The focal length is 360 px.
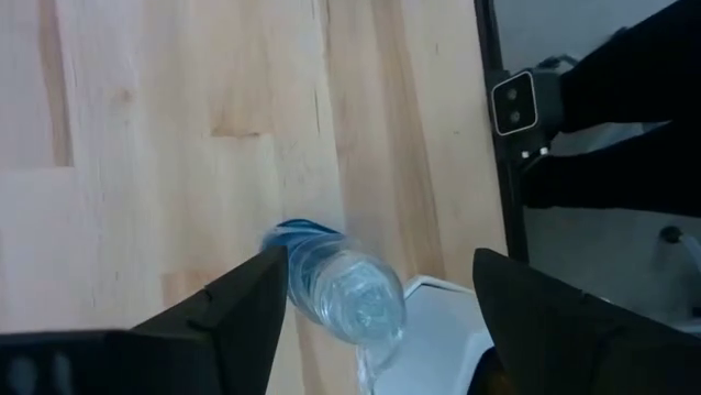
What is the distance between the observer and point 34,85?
23.1 centimetres

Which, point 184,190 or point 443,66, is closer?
point 184,190

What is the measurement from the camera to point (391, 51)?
0.959 ft

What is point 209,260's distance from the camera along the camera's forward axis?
0.822 feet

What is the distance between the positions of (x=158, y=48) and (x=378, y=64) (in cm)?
16.2

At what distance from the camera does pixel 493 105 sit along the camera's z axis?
0.300 metres

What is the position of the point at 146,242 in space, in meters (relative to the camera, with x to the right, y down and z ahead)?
(-0.139, 0.031, 0.242)

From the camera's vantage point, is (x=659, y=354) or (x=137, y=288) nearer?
(x=659, y=354)

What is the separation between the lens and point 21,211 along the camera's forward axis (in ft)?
0.740

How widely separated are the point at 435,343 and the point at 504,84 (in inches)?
8.48

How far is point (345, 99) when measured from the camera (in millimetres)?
281

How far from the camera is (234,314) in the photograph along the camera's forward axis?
67 millimetres

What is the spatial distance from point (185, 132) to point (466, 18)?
252 mm

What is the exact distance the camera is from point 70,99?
23.5 centimetres

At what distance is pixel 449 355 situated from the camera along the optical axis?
6.11 inches

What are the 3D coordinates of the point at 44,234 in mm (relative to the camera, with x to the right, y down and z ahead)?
(-197, 24, 228)

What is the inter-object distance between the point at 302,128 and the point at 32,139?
0.175 meters

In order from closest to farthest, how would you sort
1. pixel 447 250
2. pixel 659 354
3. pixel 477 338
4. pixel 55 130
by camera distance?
pixel 659 354 → pixel 477 338 → pixel 55 130 → pixel 447 250

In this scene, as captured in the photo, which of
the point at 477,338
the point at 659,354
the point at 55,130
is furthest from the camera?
the point at 55,130

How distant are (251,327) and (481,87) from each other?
299 millimetres

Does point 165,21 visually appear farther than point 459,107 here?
No

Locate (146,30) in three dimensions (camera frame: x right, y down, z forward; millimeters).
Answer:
(-143, -117, 249)

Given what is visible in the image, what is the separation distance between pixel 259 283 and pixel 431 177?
0.235 metres
